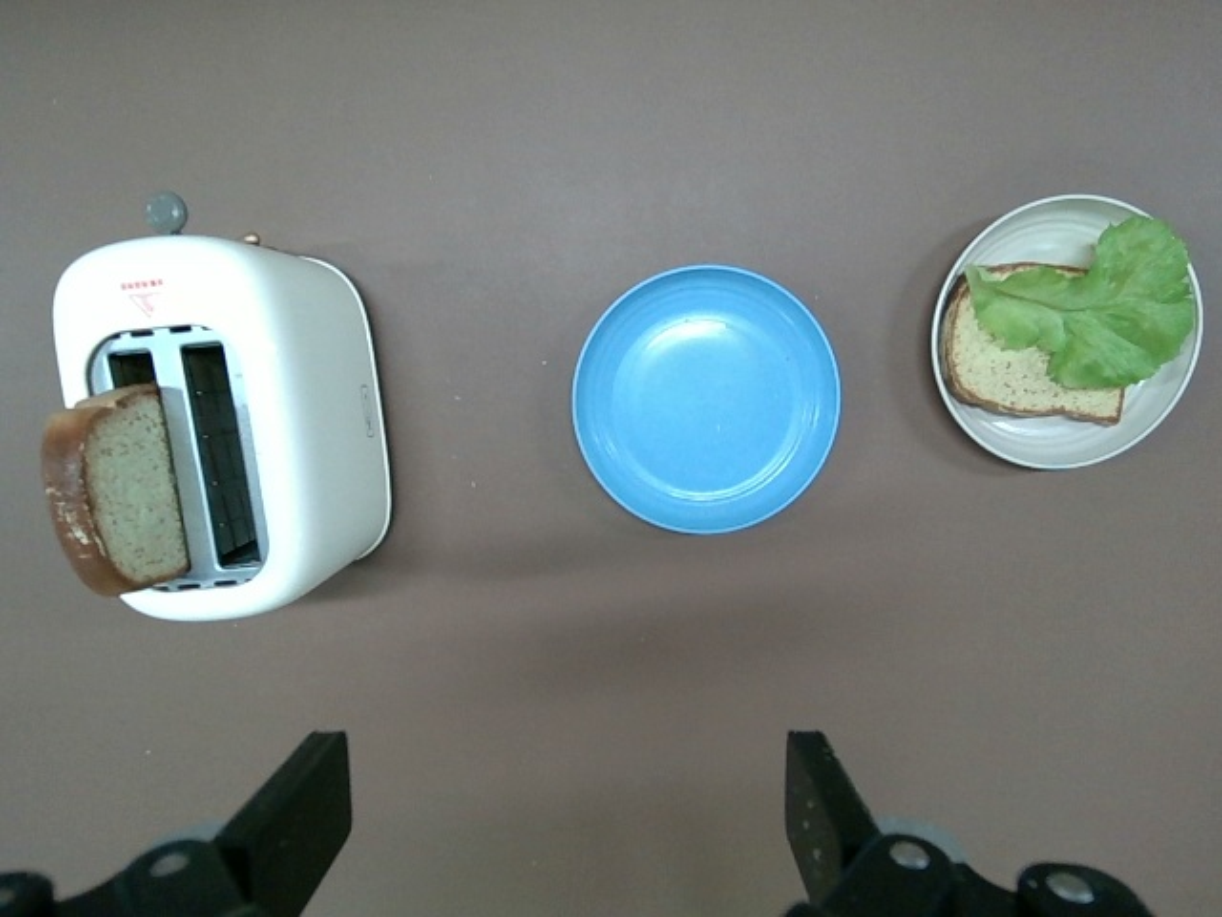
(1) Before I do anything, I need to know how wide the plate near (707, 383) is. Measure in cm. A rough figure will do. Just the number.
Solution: 20
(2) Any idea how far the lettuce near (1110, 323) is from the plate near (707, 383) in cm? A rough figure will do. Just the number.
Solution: 30
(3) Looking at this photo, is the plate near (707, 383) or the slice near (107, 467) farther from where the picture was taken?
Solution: plate
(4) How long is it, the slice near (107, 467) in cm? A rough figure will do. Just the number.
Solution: 10
